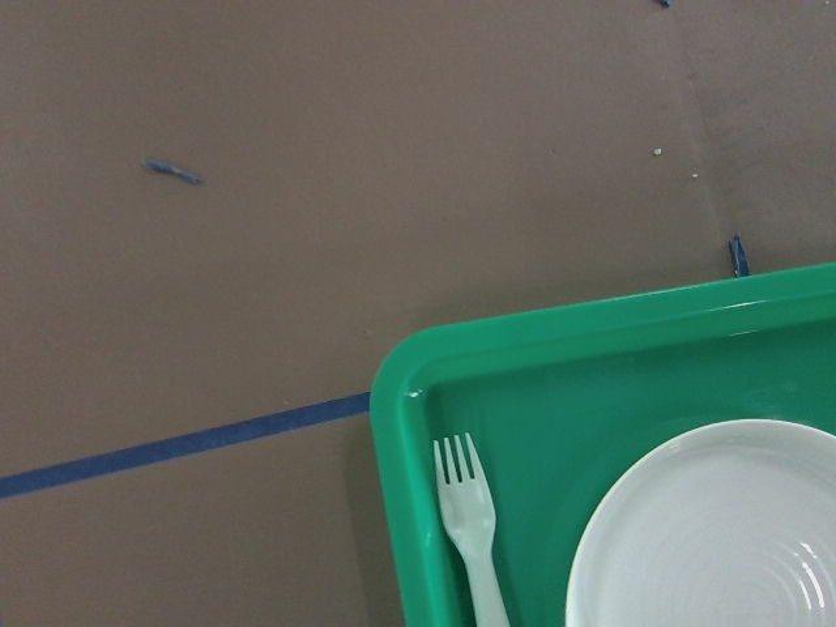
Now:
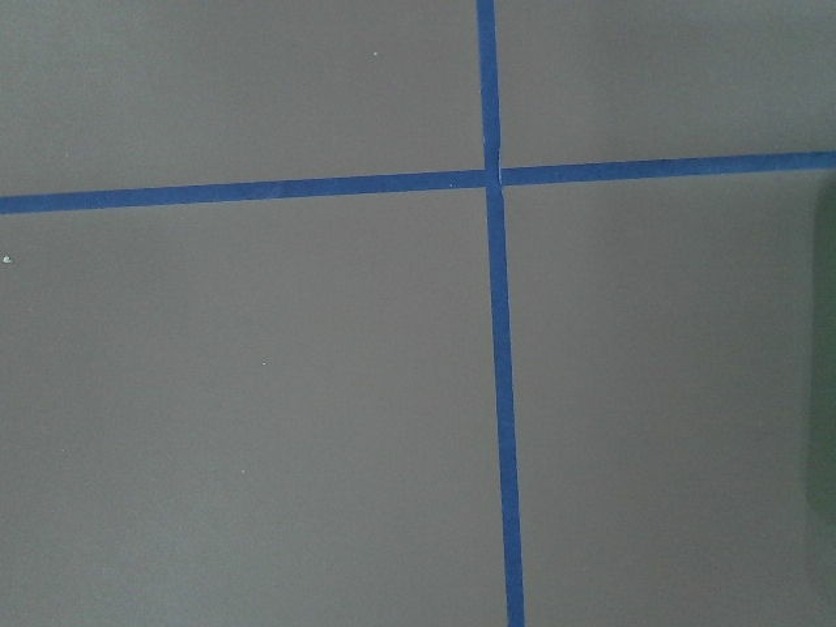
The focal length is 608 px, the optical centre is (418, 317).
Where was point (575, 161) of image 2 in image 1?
[78, 452]
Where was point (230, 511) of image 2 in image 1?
out of view
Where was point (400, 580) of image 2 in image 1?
out of view
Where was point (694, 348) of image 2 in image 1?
out of view
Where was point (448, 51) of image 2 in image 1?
out of view
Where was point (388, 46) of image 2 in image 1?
out of view
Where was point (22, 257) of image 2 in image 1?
out of view
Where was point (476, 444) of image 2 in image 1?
out of view
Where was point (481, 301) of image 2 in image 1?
out of view
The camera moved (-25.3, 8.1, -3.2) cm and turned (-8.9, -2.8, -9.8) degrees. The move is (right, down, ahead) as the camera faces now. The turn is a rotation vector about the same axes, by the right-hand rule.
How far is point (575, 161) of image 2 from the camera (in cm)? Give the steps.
Same point in image 1: (78, 452)
Lens distortion: small
Without the rotation = (78, 452) rotated by (8.9, 2.8, 9.8) degrees = (111, 299)
Shift in x = 111 - 575 = -464 px
Pixels from centre = 111 - 418 = -307 px
Depth = (focal length × move right - pixels from centre × move ahead) / shift = (608 × (-25.3) - (-307) × (-3.2)) / (-464) = (-15382.4 - 982.4) / (-464) = -16364.8 / (-464) = 35.3 cm
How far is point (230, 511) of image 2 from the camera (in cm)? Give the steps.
Same point in image 1: out of view, so can't triangulate
Estimated depth ≈ 36.7 cm
